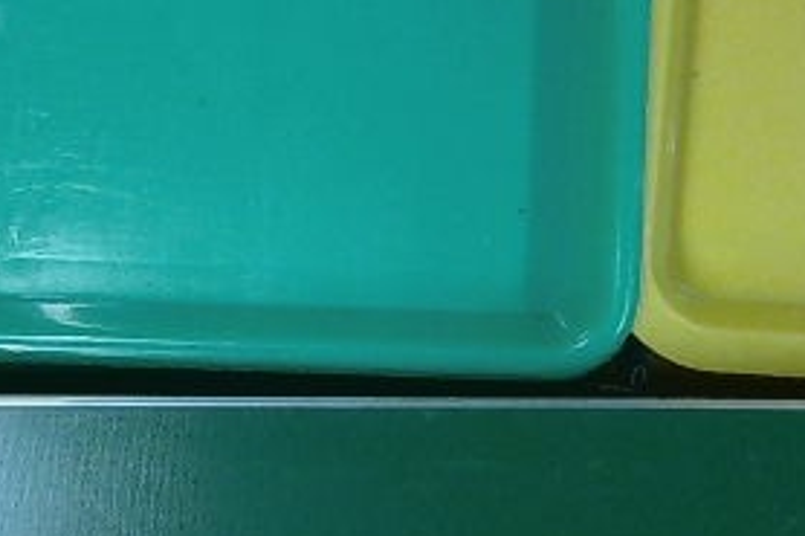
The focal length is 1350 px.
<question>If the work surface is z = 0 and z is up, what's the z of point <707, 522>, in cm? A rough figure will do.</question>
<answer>approximately 7 cm</answer>
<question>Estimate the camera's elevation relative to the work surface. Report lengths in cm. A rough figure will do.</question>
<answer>approximately 47 cm</answer>
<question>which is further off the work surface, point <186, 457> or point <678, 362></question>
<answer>point <186, 457></answer>
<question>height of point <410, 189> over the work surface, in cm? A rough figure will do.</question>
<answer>approximately 0 cm</answer>
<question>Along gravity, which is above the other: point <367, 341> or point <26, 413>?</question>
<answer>point <26, 413></answer>
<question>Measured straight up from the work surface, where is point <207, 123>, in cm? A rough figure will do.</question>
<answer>approximately 0 cm</answer>
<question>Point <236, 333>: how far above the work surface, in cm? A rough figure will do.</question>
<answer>approximately 2 cm</answer>
